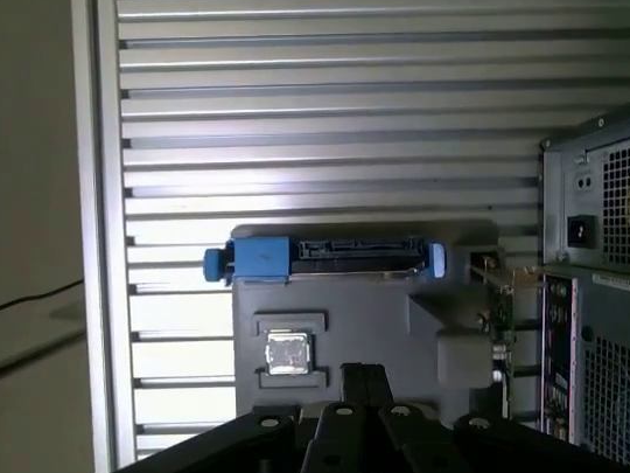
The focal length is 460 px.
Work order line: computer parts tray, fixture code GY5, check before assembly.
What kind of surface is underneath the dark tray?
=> Ridged, slatted metal
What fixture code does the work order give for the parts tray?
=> GY5
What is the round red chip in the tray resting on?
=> The chip is square and silver, not round and red, and it rests in a recess of the dark grey tray.
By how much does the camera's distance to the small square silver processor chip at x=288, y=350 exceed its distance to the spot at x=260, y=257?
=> 14.0 cm
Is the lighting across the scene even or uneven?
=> Uneven
